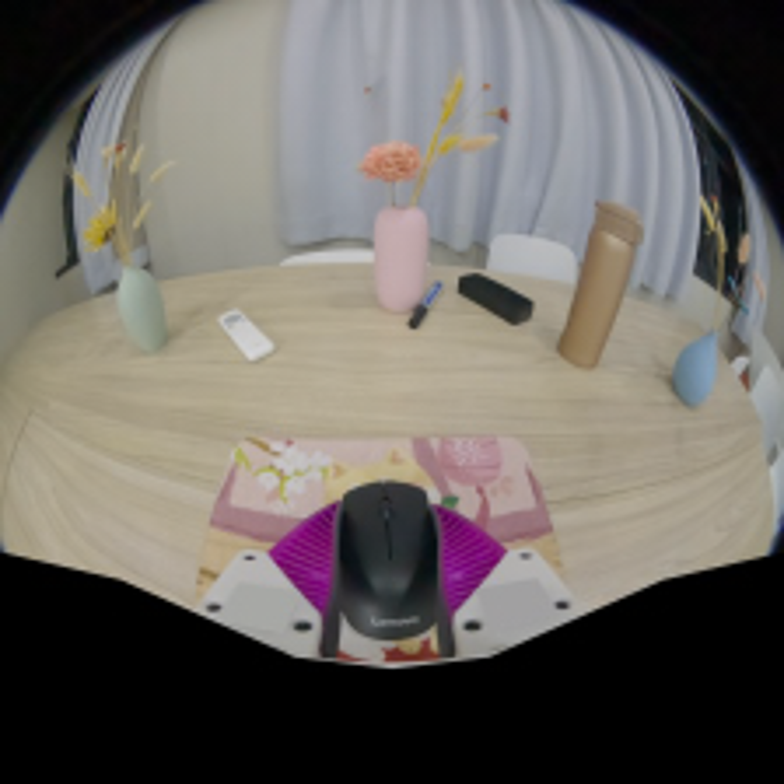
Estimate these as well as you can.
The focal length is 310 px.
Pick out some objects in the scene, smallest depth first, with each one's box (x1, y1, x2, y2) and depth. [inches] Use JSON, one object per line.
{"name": "pink floral mouse pad", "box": [200, 438, 560, 598], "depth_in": 8.6}
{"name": "brown bottle", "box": [556, 203, 644, 368], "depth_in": 9.2}
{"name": "pink flower", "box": [360, 140, 420, 182], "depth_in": 10.0}
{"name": "pink vase", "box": [374, 206, 430, 312], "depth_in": 13.2}
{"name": "white remote control", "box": [217, 308, 273, 360], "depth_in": 13.6}
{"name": "black case", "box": [458, 273, 532, 326], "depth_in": 16.7}
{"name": "white chair", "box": [486, 234, 578, 284], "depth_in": 33.7}

